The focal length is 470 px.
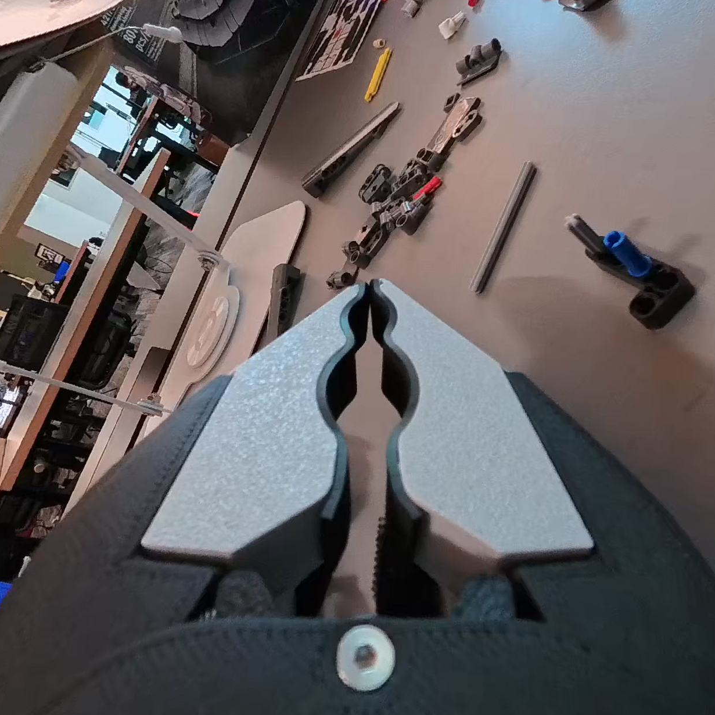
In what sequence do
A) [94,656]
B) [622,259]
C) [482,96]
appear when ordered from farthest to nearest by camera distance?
[482,96] > [622,259] > [94,656]

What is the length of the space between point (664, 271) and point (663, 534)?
7.9 cm

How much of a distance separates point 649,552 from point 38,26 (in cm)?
39.0

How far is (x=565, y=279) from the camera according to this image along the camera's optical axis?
5.87 inches

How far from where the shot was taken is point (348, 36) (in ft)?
1.39

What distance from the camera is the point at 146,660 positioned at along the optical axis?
0.05m

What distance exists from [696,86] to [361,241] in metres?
0.15

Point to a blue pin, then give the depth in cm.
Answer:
(624,247), 11.3 cm

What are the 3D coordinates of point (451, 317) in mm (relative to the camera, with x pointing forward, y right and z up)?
(185, 38, 17)

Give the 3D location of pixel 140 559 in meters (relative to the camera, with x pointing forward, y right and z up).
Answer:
(0.065, -0.029, -0.027)

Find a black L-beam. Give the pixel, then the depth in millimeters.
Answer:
(648, 286), 119 millimeters

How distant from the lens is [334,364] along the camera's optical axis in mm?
99

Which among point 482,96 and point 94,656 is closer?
point 94,656

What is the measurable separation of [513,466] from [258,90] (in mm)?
640

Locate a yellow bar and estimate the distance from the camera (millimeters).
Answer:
[378, 73], 324 millimeters

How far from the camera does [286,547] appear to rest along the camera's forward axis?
0.228 ft

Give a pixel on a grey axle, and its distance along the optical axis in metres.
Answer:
[503,227], 0.174 metres

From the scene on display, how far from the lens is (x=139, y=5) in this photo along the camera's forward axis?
50.0 cm

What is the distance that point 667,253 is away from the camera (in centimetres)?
12.6

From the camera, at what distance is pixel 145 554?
66 mm

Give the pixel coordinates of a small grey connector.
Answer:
[338,276]
